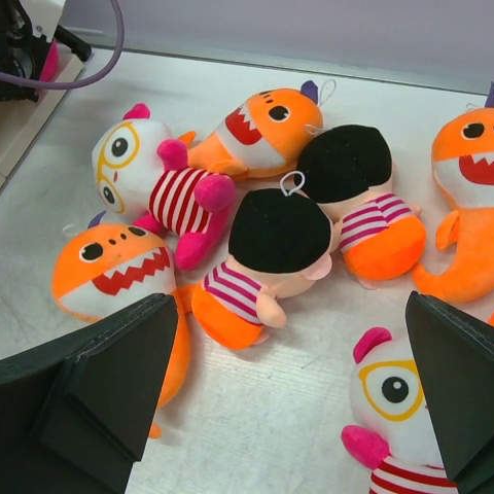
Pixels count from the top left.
Measuring the gap starting at the gripper and ending at the striped doll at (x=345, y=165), which direction would the ruler point, from the camera's view, left or right?
[1] left
[2] right
[2]

Would panning the wrist camera slightly left bring the striped doll nearer the image centre?
[1] no
[2] yes
[1]

If this photo were printed on thin paper and viewed from the printed side, on which side would the orange shark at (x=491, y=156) be: right or left?
[1] left
[2] right
[2]

